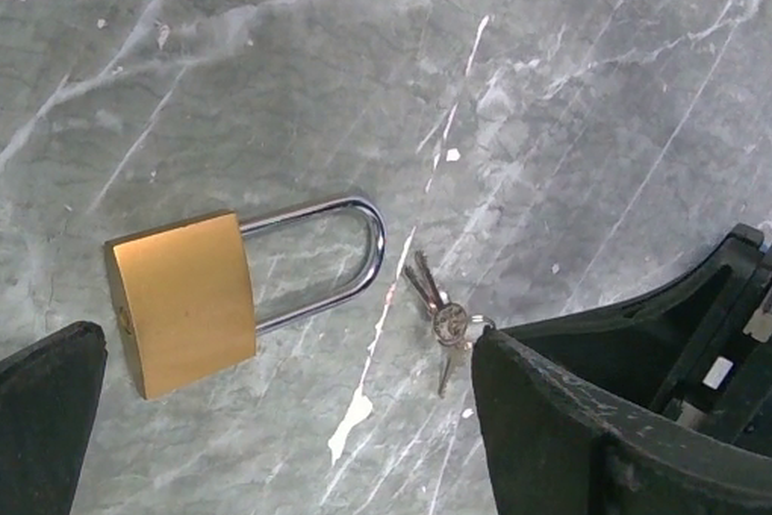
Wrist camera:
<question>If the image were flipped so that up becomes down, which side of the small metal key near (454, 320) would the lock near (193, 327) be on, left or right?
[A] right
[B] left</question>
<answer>B</answer>
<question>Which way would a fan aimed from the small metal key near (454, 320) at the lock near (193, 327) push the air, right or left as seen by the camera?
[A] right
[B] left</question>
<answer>B</answer>
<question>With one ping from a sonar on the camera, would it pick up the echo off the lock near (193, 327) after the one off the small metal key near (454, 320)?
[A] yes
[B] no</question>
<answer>B</answer>
